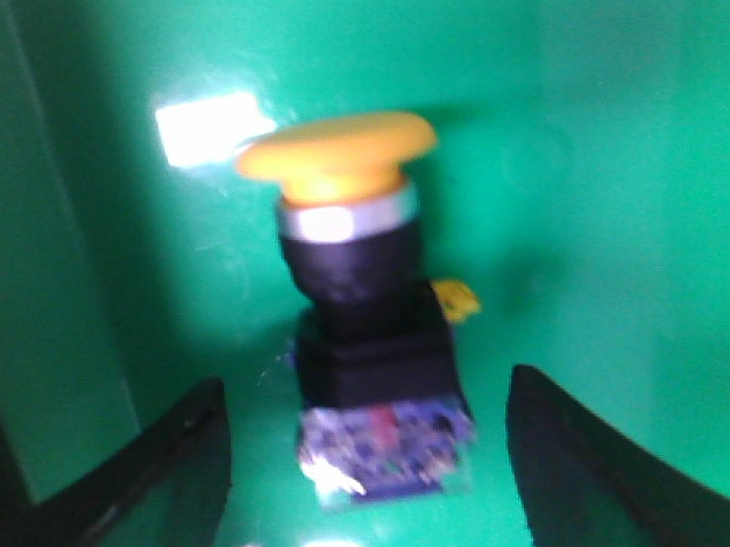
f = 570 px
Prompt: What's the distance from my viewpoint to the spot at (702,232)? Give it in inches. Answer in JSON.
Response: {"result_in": 5.7}

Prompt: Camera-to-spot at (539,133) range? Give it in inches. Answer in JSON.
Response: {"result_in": 5.4}

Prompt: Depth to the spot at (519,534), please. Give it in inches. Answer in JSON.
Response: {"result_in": 6.5}

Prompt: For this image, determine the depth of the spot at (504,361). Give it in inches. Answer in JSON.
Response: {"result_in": 6.0}

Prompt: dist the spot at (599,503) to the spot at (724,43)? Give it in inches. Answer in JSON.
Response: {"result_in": 4.5}

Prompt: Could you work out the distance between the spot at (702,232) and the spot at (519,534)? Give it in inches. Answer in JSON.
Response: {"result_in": 3.8}

